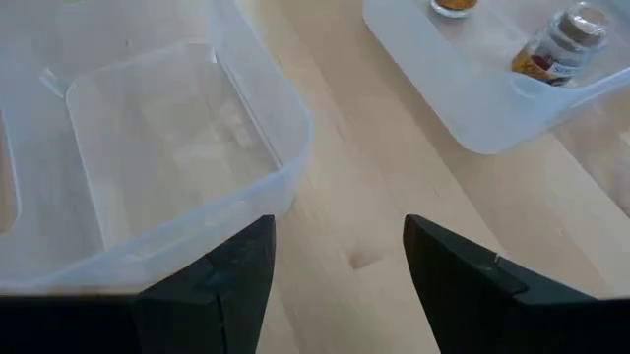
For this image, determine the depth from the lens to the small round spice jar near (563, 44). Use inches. 8.5
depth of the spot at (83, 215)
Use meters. 0.214
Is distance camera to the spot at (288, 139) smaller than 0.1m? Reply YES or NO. NO
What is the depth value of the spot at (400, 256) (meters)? 0.204
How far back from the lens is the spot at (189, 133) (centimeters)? 24.5
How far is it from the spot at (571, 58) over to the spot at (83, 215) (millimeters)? 351
